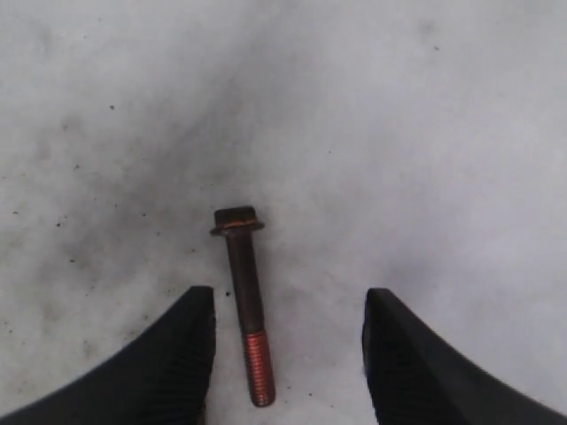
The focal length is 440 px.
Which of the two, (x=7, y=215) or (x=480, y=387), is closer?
(x=480, y=387)

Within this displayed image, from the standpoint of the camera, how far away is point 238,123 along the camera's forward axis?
0.177 metres

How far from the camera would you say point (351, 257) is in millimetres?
180

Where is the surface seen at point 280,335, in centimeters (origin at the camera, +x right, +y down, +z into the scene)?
(-0.2, 5.5, 17.0)

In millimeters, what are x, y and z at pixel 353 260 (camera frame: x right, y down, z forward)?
(29, 28, 180)

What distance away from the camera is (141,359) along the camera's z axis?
0.079 metres

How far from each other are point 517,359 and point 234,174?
0.144 metres

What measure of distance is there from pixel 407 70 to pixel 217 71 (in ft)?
0.273

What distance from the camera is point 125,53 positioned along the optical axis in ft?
0.561

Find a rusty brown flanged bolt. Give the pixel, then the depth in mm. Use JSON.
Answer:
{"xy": [244, 296], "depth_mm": 160}

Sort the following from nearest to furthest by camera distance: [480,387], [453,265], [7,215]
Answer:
1. [480,387]
2. [7,215]
3. [453,265]

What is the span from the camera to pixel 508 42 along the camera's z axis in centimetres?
20.7

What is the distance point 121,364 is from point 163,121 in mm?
111

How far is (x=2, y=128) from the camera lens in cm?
15.9

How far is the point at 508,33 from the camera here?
208 mm

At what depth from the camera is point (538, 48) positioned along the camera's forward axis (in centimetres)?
21.0

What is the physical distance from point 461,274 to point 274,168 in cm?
9.2

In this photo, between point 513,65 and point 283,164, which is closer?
point 283,164
